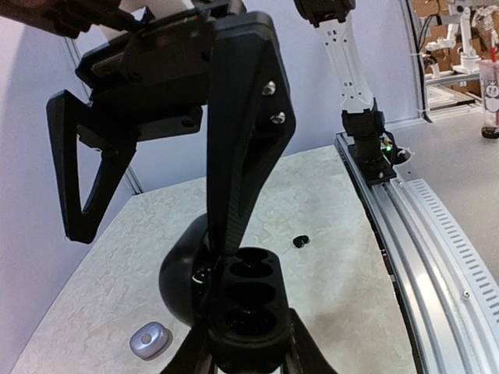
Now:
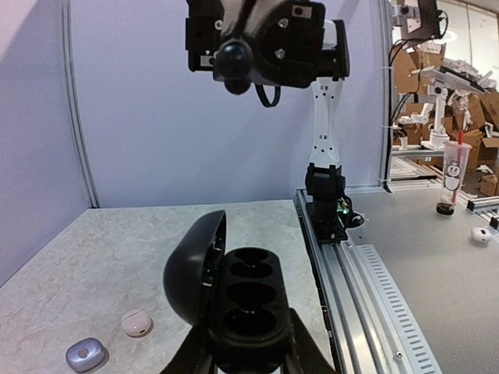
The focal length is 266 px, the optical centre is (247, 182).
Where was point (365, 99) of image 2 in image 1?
[386, 29]
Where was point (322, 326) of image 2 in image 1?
[384, 271]
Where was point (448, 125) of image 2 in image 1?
[477, 48]
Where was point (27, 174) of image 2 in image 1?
hidden
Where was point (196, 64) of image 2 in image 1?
moved
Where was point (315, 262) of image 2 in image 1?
[367, 205]
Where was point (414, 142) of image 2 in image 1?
[446, 69]
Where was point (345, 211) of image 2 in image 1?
[388, 148]
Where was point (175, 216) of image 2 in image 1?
hidden
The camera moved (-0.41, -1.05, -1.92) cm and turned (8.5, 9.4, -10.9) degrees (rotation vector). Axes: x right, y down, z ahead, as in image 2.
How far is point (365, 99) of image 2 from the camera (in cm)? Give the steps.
Match in image 1: (386, 29)
Lens distortion: too large to triangulate
Estimated depth: about 71.9 cm
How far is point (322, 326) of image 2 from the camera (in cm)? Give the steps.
Match in image 1: (384, 271)
Lens distortion: too large to triangulate
Estimated depth: about 34.1 cm
